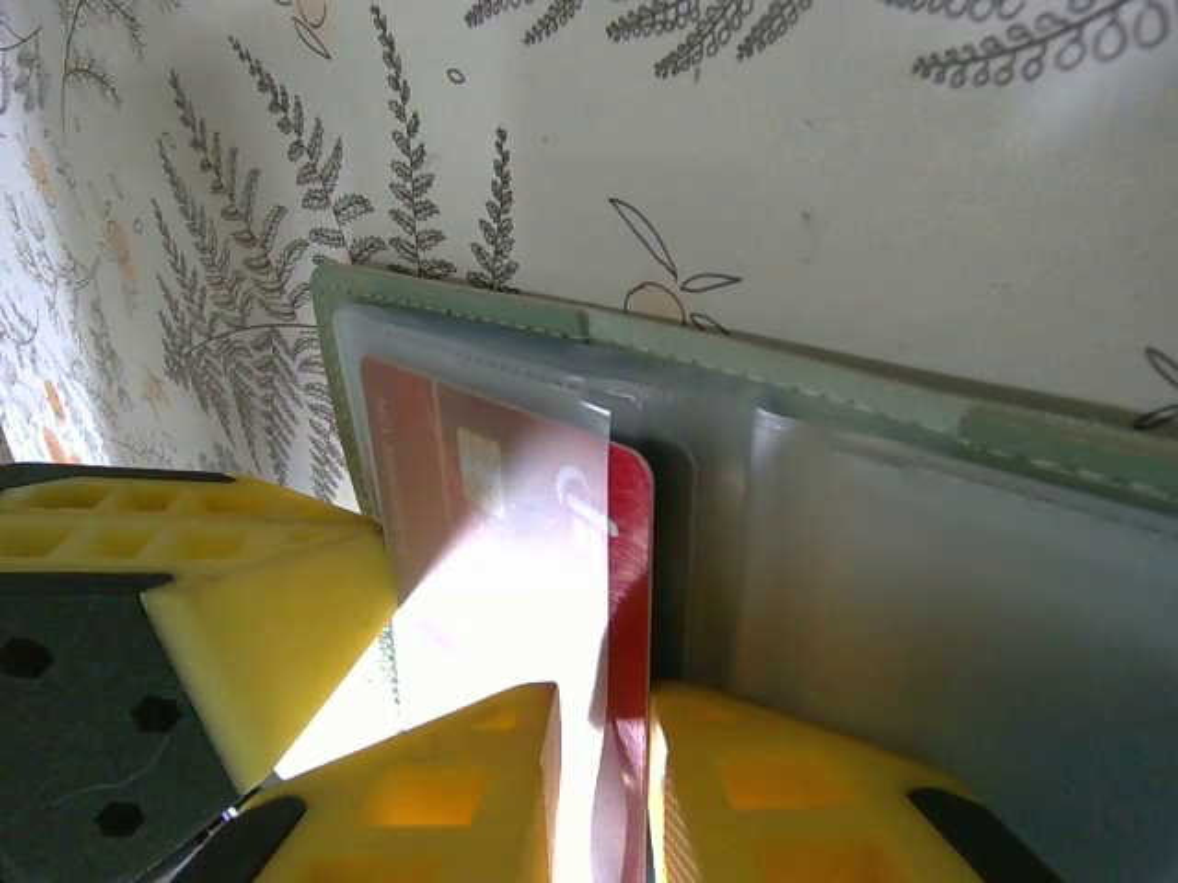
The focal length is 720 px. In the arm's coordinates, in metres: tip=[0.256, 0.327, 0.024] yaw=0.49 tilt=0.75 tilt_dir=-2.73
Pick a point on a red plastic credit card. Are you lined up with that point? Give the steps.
Red plastic credit card: pixel (632, 534)
Spot straight below the gripper: (606, 712)
Error right in the image ~ 0.004 m
Error up in the image ~ 0.027 m
Image right, in the arm's axes = (cos(yaw), sin(yaw)) = (cos(0.49), sin(0.49)) = (0.882, 0.471)
Image up, in the arm's axes = (-sin(yaw), cos(yaw)) = (-0.471, 0.882)
Move = error right * image right + error up * image up = 0.004 * (0.882, 0.471) + 0.027 * (-0.471, 0.882) = (-0.009, 0.026) m
Target = tip + move = (0.256, 0.327) + (-0.009, 0.026) = (0.247, 0.353) m
Distance to move = sqrt((-0.009)**2 + 0.026**2) = 0.028 m
Lined up (within 0.02 m)? 0.028 >= 0.02, so no
